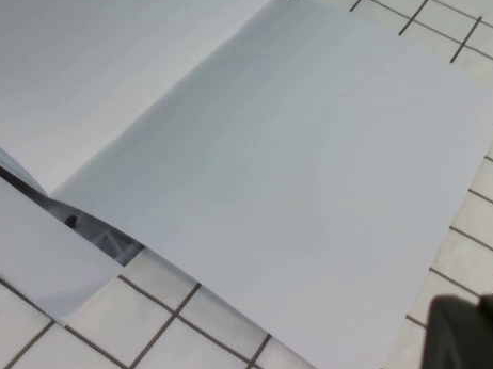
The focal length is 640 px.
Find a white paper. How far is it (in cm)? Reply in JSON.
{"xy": [300, 175], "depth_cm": 42.5}
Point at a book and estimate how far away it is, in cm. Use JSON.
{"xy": [269, 140], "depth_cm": 44.2}
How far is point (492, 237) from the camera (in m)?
0.420
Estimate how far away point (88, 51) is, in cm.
46.8
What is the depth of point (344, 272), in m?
0.381
